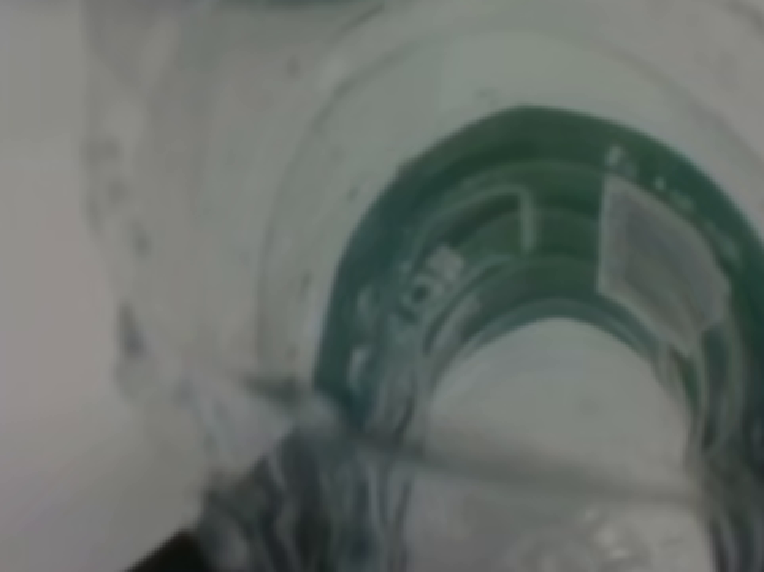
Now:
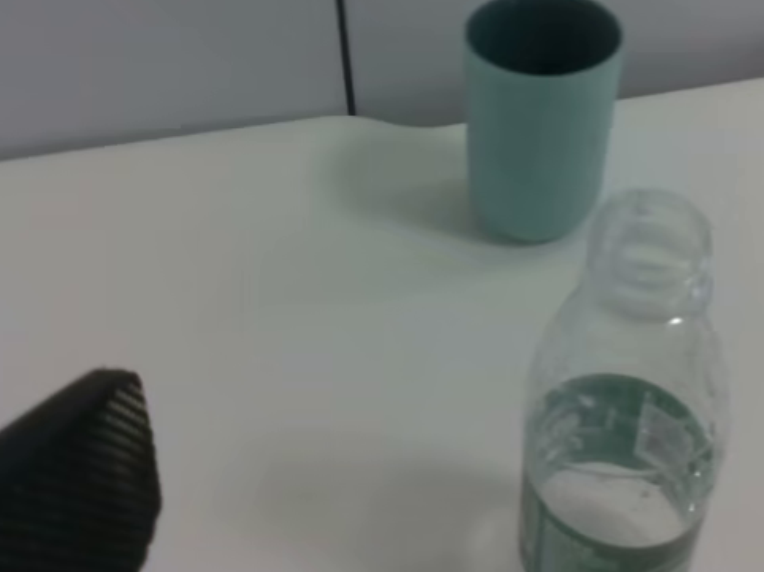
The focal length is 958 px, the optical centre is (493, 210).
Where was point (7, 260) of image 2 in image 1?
out of view
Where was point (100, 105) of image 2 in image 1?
out of view
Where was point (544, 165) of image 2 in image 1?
out of view
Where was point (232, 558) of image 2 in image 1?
out of view
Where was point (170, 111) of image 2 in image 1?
out of view
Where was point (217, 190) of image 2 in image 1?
out of view
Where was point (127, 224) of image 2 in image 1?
out of view
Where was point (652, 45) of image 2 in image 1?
out of view
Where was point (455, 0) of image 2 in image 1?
out of view
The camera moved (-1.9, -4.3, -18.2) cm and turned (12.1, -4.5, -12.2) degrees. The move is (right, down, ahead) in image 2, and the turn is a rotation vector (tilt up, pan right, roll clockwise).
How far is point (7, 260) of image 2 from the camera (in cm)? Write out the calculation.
In image 1: out of view, so can't triangulate
Estimated depth ~ 45.9 cm
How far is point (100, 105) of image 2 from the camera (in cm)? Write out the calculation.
In image 1: out of view, so can't triangulate
Estimated depth ~ 53.7 cm
